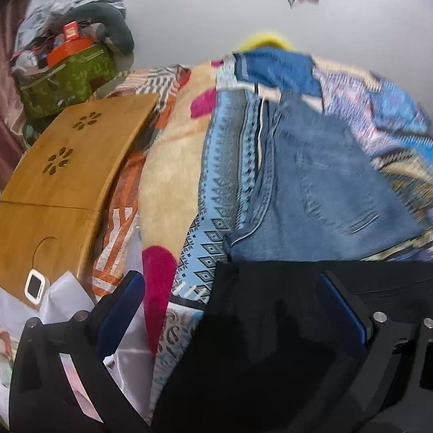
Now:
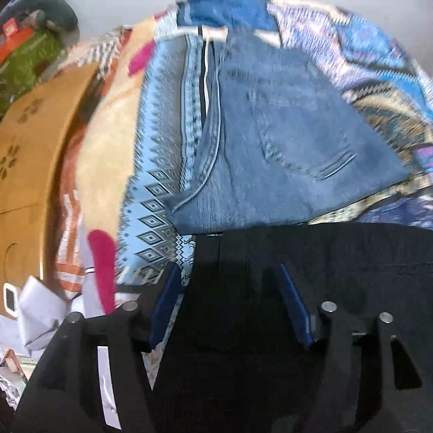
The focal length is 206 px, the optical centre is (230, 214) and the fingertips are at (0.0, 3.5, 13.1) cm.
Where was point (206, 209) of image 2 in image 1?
[258, 246]
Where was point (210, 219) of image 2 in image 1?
[261, 255]
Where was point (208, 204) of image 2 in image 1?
[260, 243]
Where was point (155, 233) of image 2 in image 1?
[213, 259]
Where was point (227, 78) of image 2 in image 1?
[280, 138]
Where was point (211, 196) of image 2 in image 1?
[263, 237]
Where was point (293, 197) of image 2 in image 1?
[326, 246]
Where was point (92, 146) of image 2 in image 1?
[157, 173]
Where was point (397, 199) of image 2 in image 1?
[410, 251]
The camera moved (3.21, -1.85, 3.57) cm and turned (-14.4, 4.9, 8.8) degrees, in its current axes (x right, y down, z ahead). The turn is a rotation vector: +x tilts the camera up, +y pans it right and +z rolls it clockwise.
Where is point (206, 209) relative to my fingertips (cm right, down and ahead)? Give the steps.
Match in image 1: (258, 246)
Lens distortion: small
With the camera's turn undone = (258, 246) rotated by (14.4, -4.9, -8.8) degrees = (241, 191)
Parallax in x = 241 - 206 = 35 px
Pixels from centre = 241 - 230 = 11 px
Depth = (focal length * move right - pixels from centre * move ahead) / parallax = (206 * 3.21 - 11 * 3.57) / 35 = (661.26 - 39.27) / 35 = 621.99 / 35 = 17.8 cm
Right of the camera = (x - centre x) * depth / focal length = (206 - 230) * 17.8 / 206 = -2.1 cm
Down from the camera = (y - centre y) * depth / focal length = (209 - 214) * 17.8 / 206 = -0.4 cm
From the fingertips = (right, down, depth) - fingertips = (-2.1, -0.4, 17.8) - (0.0, 3.5, 13.1) = (-2.1, -3.9, 4.7) cm
Between the fingers? no
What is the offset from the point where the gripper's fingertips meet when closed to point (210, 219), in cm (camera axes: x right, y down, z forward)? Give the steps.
Match in image 1: (261, 255)
Lens distortion: small
With the camera's turn undone = (261, 255) rotated by (14.4, -4.9, -8.8) degrees = (245, 199)
Parallax in x = 245 - 210 = 35 px
Pixels from centre = 245 - 230 = 15 px
Depth = (focal length * move right - pixels from centre * move ahead) / parallax = (206 * 3.21 - 15 * 3.57) / 35 = (661.26 - 53.55) / 35 = 607.71 / 35 = 17.4 cm
Right of the camera = (x - centre x) * depth / focal length = (210 - 230) * 17.4 / 206 = -1.7 cm
Down from the camera = (y - centre y) * depth / focal length = (219 - 214) * 17.4 / 206 = 0.4 cm
From the fingertips = (right, down, depth) - fingertips = (-1.7, 0.4, 17.4) - (0.0, 3.5, 13.1) = (-1.7, -3.1, 4.3) cm
Between the fingers? no
